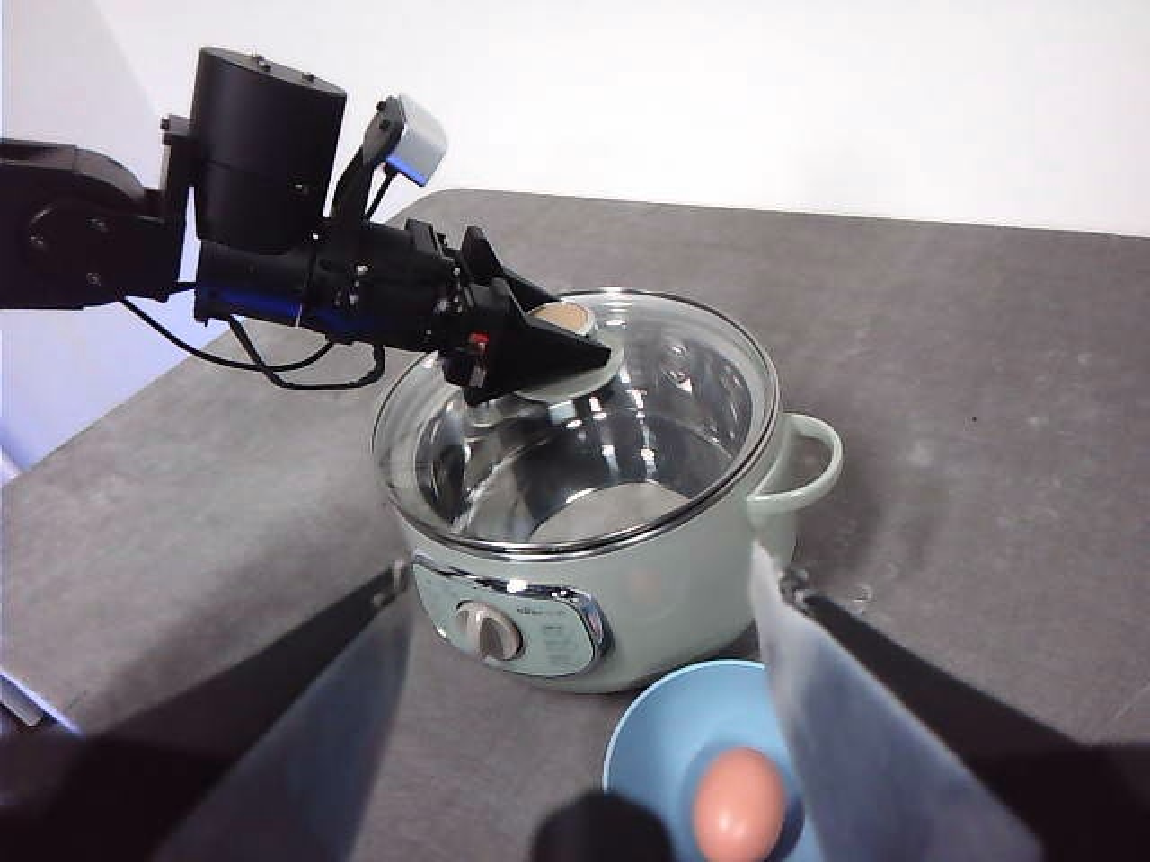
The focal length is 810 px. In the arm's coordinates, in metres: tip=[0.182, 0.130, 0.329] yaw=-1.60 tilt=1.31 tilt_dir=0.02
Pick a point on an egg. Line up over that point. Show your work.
Egg: at (739, 805)
Where the gripper would land: below the image
Gap right in the image ≈ 0.028 m
Gap up in the image ≈ 0.106 m
Image right, in the arm's axes = (cos(yaw), sin(yaw)) = (cos(-1.60), sin(-1.60)) = (-0.029, -1.000)
Image up, in the arm's axes = (-sin(yaw), cos(yaw)) = (1.000, -0.029)
Move = gap right × image right + gap up × image up = 0.028 × (-0.029, -1.000) + 0.106 × (1.000, -0.029) = (0.105, -0.031) m
Goal = tip + move = (0.182, 0.130) + (0.105, -0.031) = (0.287, 0.099) m
Distance to move = √(0.105² + (-0.031)²) = 0.109 m
Already lined up (within 0.02 m)? 0.109 ≥ 0.02, so no
